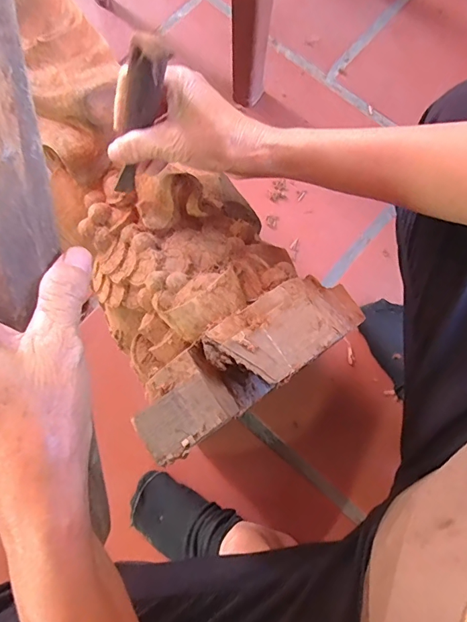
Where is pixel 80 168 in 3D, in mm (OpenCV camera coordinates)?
(-150, -140, 426)

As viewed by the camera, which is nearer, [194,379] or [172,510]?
[194,379]

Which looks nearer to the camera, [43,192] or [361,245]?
[43,192]

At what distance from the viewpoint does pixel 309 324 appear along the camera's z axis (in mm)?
350

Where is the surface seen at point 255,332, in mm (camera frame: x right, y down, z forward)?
(18, 17, 350)

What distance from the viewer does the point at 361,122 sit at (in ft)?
2.433

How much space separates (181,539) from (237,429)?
0.512 feet

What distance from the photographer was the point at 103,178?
0.442 m

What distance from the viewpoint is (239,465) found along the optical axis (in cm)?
60.5

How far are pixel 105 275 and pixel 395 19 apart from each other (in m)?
0.740

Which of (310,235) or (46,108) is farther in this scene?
(310,235)

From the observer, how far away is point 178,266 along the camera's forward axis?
1.265 feet

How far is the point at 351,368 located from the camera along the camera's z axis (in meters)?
0.630

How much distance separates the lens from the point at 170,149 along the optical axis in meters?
0.331

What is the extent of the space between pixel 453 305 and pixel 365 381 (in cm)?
28.5

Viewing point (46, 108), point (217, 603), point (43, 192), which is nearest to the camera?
point (43, 192)

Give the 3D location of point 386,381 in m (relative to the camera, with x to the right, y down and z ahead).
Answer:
(0.218, 0.100, 0.621)

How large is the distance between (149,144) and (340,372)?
427mm

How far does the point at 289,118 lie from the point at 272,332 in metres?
0.535

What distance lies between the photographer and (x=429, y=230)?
13.89 inches

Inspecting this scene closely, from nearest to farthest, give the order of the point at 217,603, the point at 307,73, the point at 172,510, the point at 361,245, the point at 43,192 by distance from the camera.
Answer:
the point at 43,192 → the point at 217,603 → the point at 172,510 → the point at 361,245 → the point at 307,73

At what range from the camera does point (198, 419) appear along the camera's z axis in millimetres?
333

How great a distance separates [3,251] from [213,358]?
0.180 m
